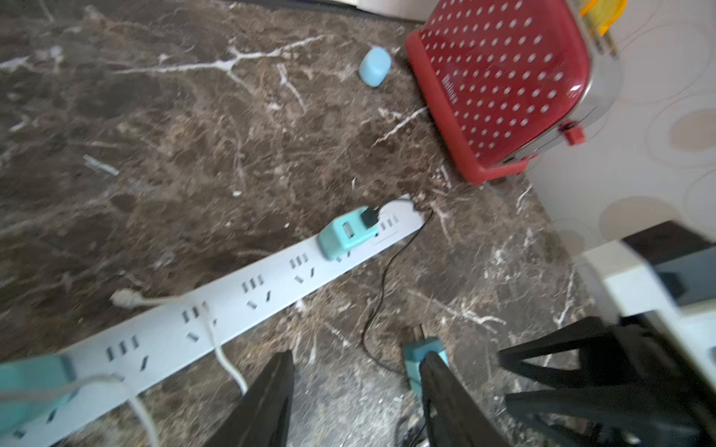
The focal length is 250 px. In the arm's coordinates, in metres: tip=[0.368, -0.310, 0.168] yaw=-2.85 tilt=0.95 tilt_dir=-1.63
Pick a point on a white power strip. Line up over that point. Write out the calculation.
White power strip: at (233, 298)
Going straight down, the gripper lands at: (279, 349)
Offset right in the image ≈ -0.045 m
Offset up in the image ≈ 0.035 m
Image right, in the arm's axes = (cos(yaw), sin(yaw)) = (cos(-2.85), sin(-2.85)) = (-0.958, -0.287)
Image up, in the arm's axes = (-sin(yaw), cos(yaw)) = (0.287, -0.958)
Move = offset right * image right + offset up * image up = -0.045 * (-0.958, -0.287) + 0.035 * (0.287, -0.958) = (0.053, -0.021) m
Target = tip + move = (0.368, -0.310) + (0.053, -0.021) = (0.421, -0.331) m
Length of the move = sqrt(0.053^2 + (-0.021)^2) = 0.057 m
Already lined up (within 0.02 m)? 0.057 >= 0.02, so no
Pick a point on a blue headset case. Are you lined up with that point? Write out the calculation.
Blue headset case: at (374, 66)
Going straight down, the gripper lands at: (279, 349)
Offset right in the image ≈ 0.092 m
Offset up in the image ≈ 0.354 m
Image right, in the arm's axes = (cos(yaw), sin(yaw)) = (cos(-2.85), sin(-2.85)) = (-0.958, -0.287)
Image up, in the arm's axes = (-sin(yaw), cos(yaw)) = (0.287, -0.958)
Move = offset right * image right + offset up * image up = 0.092 * (-0.958, -0.287) + 0.354 * (0.287, -0.958) = (0.013, -0.366) m
Target = tip + move = (0.368, -0.310) + (0.013, -0.366) = (0.381, -0.676) m
Length of the move = sqrt(0.013^2 + (-0.366)^2) = 0.366 m
Lined up (within 0.02 m)? 0.366 >= 0.02, so no
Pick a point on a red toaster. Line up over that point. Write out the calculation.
Red toaster: at (499, 89)
Going straight down, the gripper lands at: (279, 349)
Offset right in the image ≈ 0.232 m
Offset up in the image ≈ 0.294 m
Image right, in the arm's axes = (cos(yaw), sin(yaw)) = (cos(-2.85), sin(-2.85)) = (-0.958, -0.287)
Image up, in the arm's axes = (-sin(yaw), cos(yaw)) = (0.287, -0.958)
Move = offset right * image right + offset up * image up = 0.232 * (-0.958, -0.287) + 0.294 * (0.287, -0.958) = (-0.138, -0.348) m
Target = tip + move = (0.368, -0.310) + (-0.138, -0.348) = (0.230, -0.658) m
Length of the move = sqrt((-0.138)^2 + (-0.348)^2) = 0.374 m
Already lined up (within 0.02 m)? 0.374 >= 0.02, so no
